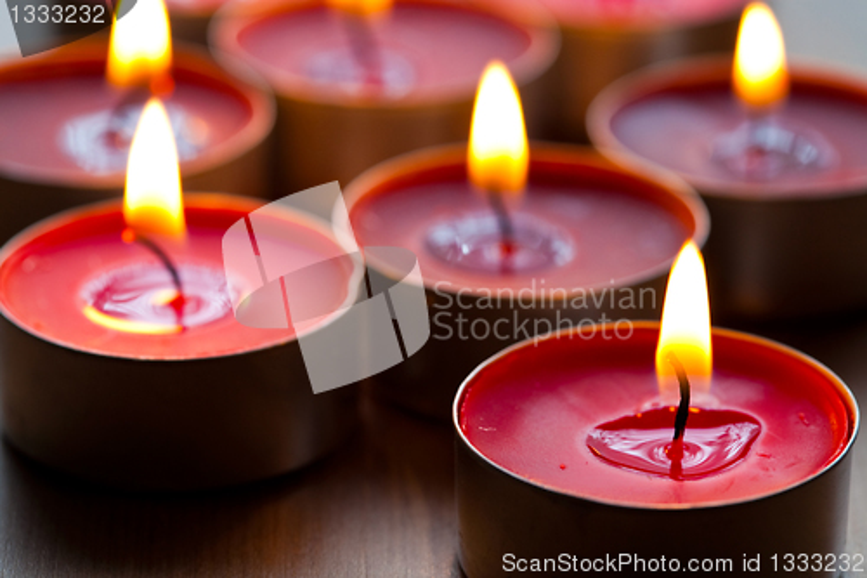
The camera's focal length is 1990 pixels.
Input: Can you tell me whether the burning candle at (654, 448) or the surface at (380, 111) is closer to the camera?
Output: The burning candle at (654, 448)
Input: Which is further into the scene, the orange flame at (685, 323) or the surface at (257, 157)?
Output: The surface at (257, 157)
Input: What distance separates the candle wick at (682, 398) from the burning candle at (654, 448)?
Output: 6 millimeters
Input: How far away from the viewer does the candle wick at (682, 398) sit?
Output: 192 millimeters
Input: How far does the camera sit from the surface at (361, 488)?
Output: 213 millimeters
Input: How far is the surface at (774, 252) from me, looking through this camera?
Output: 237 millimeters
